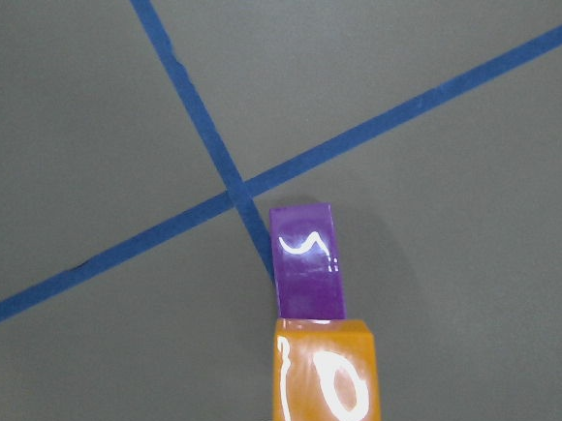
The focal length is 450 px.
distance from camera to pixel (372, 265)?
~24.0 cm
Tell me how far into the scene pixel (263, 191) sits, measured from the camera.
~24.3 cm
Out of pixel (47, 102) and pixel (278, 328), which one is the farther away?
pixel (47, 102)
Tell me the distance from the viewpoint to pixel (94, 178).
~24.7 cm
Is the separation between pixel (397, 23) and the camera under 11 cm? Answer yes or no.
no
